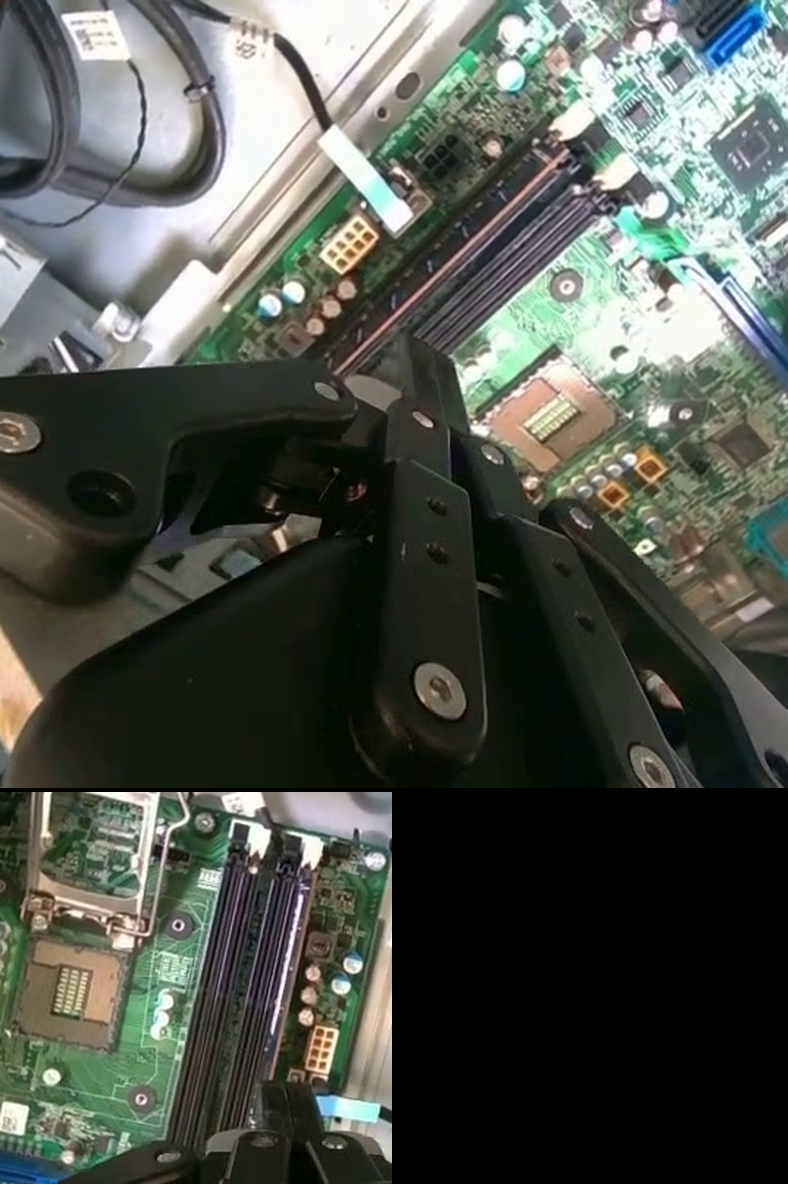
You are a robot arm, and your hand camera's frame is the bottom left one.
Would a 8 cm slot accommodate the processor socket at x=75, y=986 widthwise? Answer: yes
